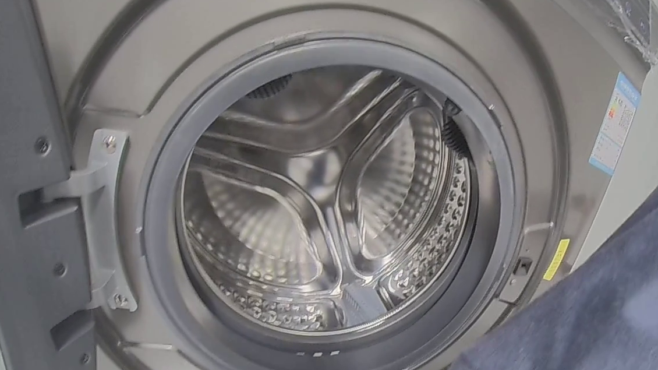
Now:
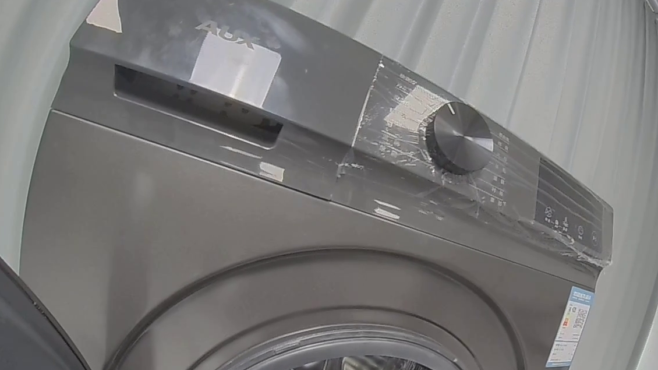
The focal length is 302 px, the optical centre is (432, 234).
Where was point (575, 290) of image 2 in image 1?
[621, 78]
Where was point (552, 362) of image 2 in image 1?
[595, 159]
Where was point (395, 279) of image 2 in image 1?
out of view
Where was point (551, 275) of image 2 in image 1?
[596, 43]
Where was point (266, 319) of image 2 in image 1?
[267, 10]
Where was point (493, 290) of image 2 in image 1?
[536, 30]
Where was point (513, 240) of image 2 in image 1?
out of view
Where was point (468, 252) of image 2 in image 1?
out of view
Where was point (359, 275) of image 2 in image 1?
out of view
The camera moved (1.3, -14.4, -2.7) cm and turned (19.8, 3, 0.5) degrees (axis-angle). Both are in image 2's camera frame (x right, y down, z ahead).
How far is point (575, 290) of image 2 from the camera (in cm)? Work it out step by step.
In image 1: (621, 78)
Lens distortion: too large to triangulate
Depth by eye ≈ 36.9 cm
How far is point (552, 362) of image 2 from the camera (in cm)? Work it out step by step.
In image 1: (595, 159)
Lens distortion: too large to triangulate
Depth by eye ≈ 37.0 cm
